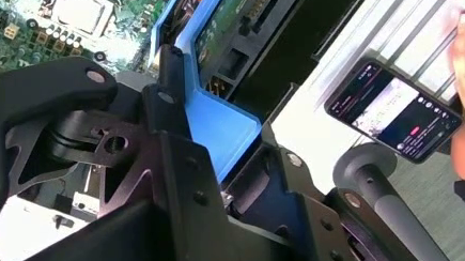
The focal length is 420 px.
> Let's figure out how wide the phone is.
Roughly 7.7 centimetres
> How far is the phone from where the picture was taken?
Roughly 48.3 centimetres
